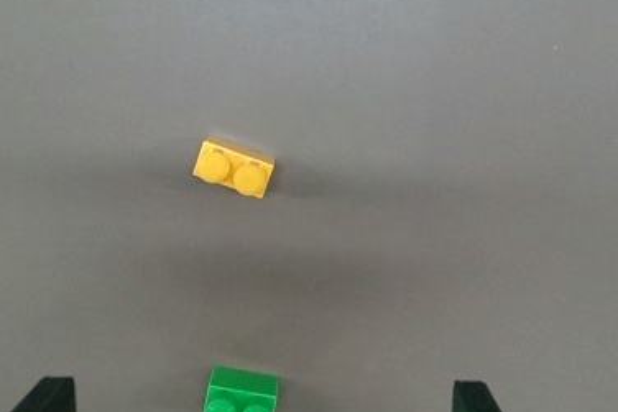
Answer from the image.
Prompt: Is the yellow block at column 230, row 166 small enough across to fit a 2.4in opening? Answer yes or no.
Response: Yes.

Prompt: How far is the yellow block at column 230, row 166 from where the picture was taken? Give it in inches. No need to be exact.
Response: The yellow block at column 230, row 166 sits about 21in away.

